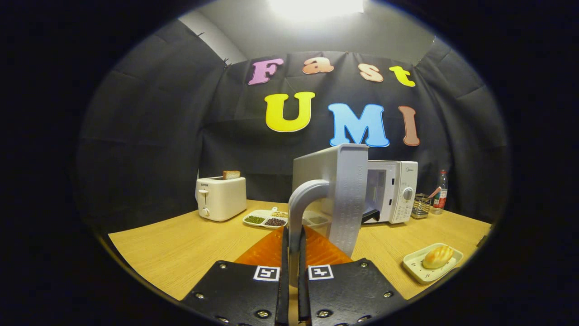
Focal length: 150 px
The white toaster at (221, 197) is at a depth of 43.7 centimetres.
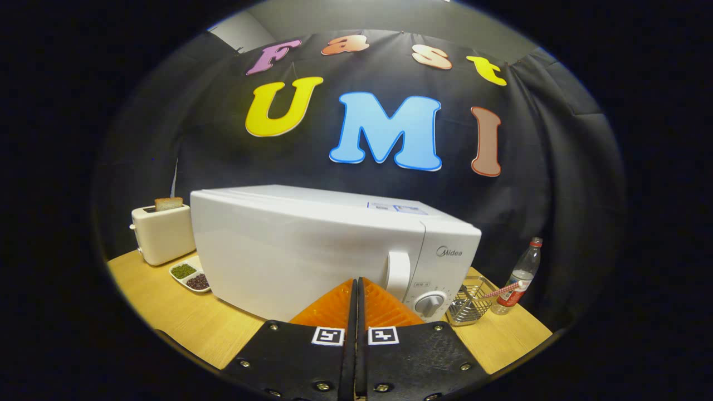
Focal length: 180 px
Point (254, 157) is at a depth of 53.0 centimetres.
